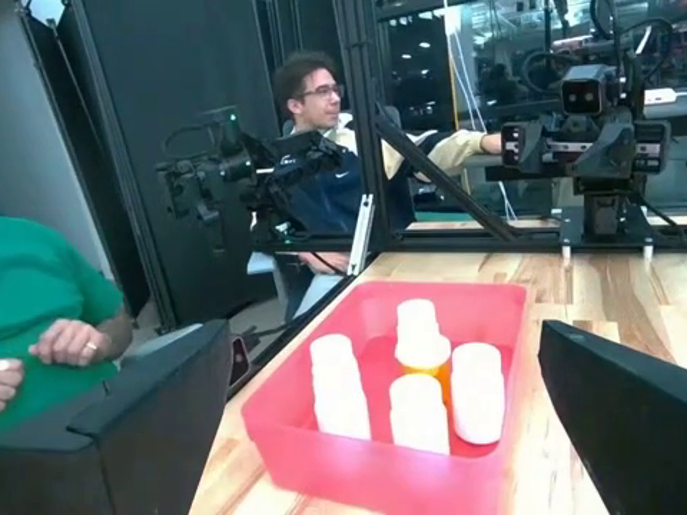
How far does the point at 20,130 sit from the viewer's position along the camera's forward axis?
255.0cm

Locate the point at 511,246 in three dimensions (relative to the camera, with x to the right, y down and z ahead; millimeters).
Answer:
(278, -18, 761)

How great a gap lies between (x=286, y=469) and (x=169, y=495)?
0.299 m

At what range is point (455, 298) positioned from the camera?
1.652ft

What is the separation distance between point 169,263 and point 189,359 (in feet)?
7.824

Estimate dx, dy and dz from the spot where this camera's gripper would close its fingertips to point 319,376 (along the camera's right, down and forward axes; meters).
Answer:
(-0.030, 0.075, 0.255)

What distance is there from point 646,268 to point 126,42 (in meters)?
2.265

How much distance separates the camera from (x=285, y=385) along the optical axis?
1.300 feet

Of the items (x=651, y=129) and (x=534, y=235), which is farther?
(x=534, y=235)

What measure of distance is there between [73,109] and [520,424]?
251.0 cm

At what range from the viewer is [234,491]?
357mm

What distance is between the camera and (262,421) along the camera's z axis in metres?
0.370

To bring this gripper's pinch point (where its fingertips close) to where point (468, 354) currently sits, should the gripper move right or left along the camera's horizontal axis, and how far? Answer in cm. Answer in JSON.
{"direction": "right", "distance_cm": 8.6}

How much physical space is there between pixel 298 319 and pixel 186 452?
0.557 metres

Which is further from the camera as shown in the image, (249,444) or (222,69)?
(222,69)

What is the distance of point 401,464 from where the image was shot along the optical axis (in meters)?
0.297

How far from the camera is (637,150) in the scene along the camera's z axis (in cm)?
50.5

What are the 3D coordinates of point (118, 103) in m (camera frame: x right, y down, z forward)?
(-1.019, -0.696, 2.098)

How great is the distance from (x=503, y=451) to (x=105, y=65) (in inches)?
91.48

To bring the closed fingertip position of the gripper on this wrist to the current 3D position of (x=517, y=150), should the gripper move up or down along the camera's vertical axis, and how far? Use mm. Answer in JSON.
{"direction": "up", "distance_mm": 152}

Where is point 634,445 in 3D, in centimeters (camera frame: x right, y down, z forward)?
(4.9, 3.1, 7.6)

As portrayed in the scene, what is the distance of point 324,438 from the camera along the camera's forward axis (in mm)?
320

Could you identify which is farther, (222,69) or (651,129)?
(222,69)

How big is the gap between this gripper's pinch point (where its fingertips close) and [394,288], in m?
0.424

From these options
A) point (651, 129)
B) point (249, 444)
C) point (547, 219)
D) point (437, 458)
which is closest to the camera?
point (437, 458)

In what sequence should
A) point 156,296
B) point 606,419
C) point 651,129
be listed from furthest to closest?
1. point 156,296
2. point 651,129
3. point 606,419

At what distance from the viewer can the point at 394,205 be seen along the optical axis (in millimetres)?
869
